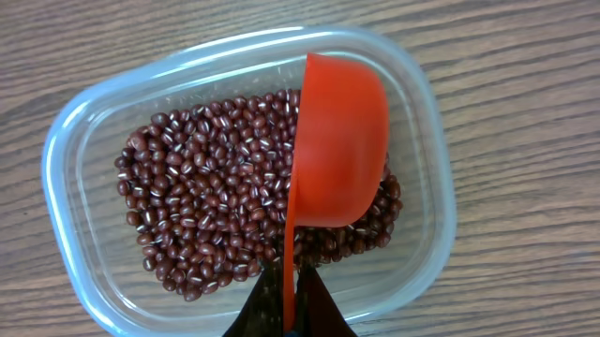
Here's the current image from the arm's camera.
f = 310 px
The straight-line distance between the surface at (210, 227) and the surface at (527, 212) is 19 cm.
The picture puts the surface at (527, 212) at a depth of 18 cm.
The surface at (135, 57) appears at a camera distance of 19 cm.
